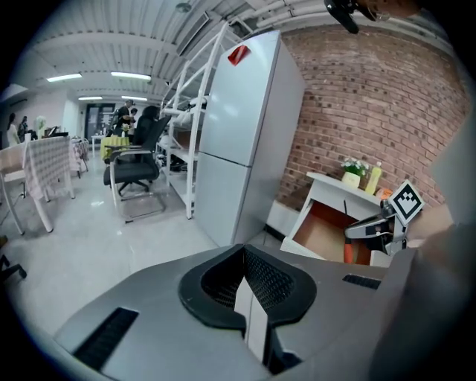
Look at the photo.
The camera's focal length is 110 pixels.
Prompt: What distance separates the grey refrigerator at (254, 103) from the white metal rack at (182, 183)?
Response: 1354 mm.

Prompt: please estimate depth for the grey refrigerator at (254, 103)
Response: 458 mm.

